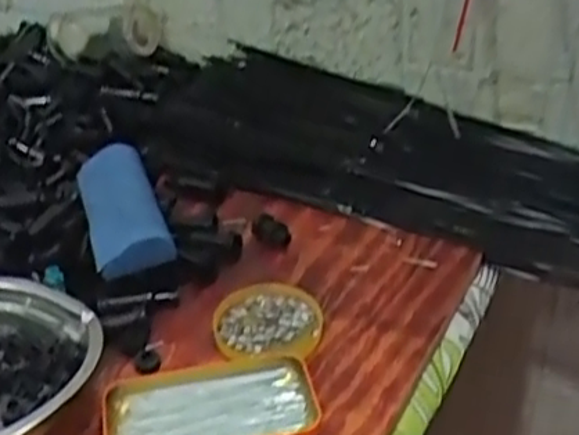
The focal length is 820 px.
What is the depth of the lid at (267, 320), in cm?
62.6
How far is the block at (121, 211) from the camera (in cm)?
70.2
